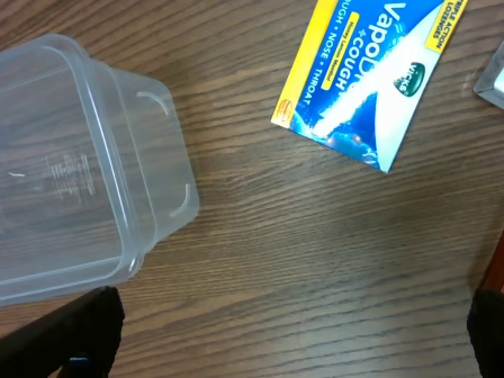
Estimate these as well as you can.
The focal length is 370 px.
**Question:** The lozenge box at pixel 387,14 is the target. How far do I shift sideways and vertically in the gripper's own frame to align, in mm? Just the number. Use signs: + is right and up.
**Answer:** 55, 68

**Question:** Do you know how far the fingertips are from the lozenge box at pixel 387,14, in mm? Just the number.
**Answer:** 179

